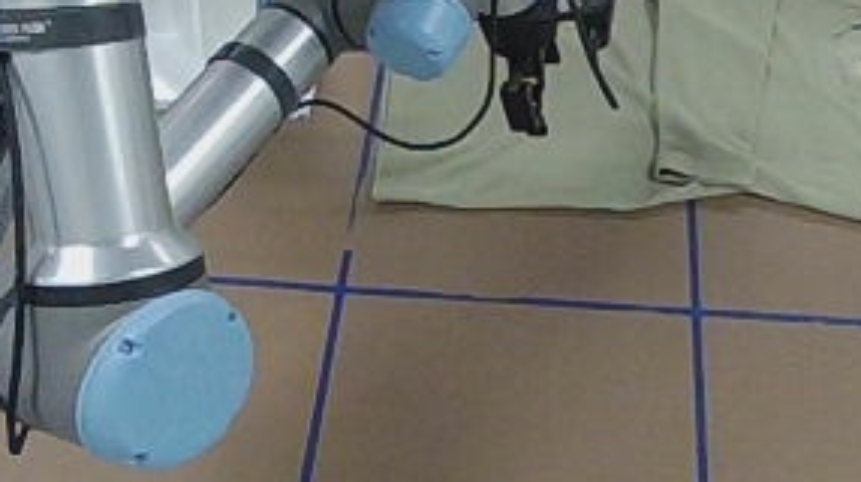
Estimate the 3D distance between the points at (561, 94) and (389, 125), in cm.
22.5
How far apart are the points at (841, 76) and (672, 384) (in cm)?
53.5
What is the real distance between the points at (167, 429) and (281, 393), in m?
0.492
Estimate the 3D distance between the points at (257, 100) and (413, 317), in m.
0.386
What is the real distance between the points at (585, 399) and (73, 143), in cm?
64.9
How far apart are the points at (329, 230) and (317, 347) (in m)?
0.165
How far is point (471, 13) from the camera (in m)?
0.893
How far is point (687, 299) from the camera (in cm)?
124.3
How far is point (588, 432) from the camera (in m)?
1.145
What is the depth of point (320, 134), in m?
1.387
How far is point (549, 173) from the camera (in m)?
1.350
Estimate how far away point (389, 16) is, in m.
0.868
